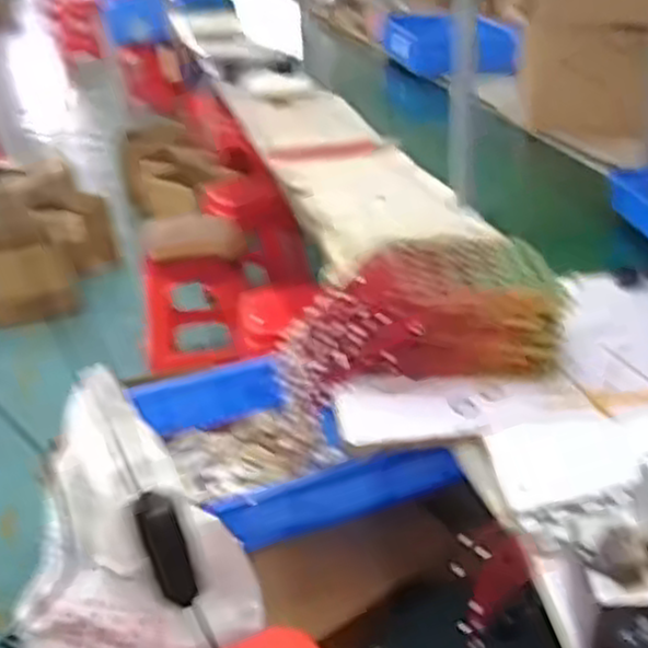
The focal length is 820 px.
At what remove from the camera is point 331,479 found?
1349mm

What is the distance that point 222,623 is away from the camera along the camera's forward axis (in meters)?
1.133

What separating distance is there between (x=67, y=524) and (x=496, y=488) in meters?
0.582

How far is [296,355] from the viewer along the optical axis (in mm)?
1189

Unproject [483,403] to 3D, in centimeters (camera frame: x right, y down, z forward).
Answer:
(21.0, 10.8, 106.5)

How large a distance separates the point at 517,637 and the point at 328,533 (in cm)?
36.9

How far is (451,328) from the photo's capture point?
1.082 meters

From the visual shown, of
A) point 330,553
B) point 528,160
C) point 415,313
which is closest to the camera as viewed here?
point 415,313

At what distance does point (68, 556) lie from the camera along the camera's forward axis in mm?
1062

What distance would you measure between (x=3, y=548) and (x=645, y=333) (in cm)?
193.7

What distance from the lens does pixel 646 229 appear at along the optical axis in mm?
1573

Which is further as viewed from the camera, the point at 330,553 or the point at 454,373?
the point at 330,553

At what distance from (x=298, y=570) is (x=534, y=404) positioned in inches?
21.55

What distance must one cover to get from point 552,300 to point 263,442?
67.8cm

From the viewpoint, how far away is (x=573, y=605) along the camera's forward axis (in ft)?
2.391

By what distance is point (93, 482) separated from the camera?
3.678ft

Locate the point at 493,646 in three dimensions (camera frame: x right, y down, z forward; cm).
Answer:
(27.2, 51.7, 122.9)

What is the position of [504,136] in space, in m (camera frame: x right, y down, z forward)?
(0.492, -0.489, 2.331)

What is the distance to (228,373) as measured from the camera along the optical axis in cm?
159.6

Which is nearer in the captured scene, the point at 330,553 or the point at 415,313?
the point at 415,313

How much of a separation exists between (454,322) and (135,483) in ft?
1.602

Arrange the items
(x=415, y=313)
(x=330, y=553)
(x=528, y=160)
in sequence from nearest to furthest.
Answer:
(x=415, y=313) → (x=330, y=553) → (x=528, y=160)
